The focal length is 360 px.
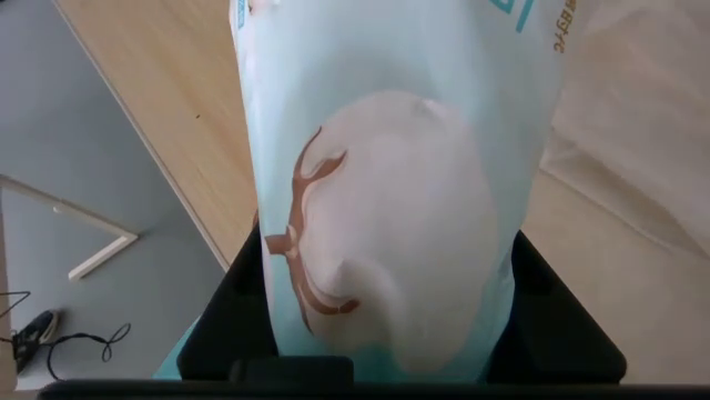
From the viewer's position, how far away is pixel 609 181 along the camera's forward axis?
0.229 metres

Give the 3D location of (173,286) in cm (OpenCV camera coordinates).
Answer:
(-63.9, 30.7, 127.4)

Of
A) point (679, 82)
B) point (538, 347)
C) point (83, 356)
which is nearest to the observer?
point (538, 347)

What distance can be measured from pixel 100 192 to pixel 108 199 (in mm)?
56

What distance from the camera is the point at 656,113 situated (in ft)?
0.811

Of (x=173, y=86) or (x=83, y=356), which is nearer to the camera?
(x=173, y=86)

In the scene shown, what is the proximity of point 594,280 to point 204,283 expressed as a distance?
1.269 metres

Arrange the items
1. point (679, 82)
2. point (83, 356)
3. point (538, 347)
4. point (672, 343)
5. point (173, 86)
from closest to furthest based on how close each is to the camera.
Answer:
point (538, 347) < point (672, 343) < point (679, 82) < point (173, 86) < point (83, 356)

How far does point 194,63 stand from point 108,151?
1.544m

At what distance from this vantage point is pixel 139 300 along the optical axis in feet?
4.155

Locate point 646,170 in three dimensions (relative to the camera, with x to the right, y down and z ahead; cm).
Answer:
(18.5, -1.8, 22.9)

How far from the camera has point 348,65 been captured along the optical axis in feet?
0.217

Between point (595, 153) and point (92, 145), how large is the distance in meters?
1.939

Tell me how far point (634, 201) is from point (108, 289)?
154.7 centimetres

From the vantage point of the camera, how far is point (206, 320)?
7.5 centimetres

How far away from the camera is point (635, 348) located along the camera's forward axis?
0.192 meters

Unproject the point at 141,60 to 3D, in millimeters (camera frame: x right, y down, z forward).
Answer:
(-232, -151, 391)

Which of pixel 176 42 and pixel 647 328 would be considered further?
pixel 176 42

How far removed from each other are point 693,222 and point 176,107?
1.346ft

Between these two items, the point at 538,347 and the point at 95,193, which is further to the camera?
the point at 95,193

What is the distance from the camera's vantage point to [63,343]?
1.223 metres

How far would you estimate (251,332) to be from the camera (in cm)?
7.3

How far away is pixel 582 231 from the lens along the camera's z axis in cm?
22.2
